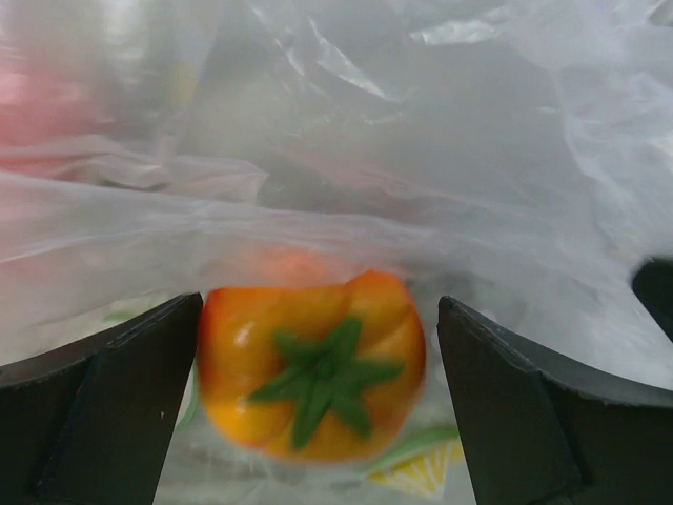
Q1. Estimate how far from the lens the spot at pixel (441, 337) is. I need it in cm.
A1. It's roughly 14.5 cm from the lens.

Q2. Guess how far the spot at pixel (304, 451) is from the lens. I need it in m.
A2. The camera is 0.127 m from the spot at pixel (304, 451).

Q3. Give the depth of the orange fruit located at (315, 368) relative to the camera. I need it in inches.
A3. I'd say 5.0 in.

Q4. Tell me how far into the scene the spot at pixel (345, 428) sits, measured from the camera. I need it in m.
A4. Roughly 0.129 m.

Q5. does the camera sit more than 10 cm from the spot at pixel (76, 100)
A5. yes

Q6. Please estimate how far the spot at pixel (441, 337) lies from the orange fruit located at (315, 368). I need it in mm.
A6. They're about 47 mm apart.

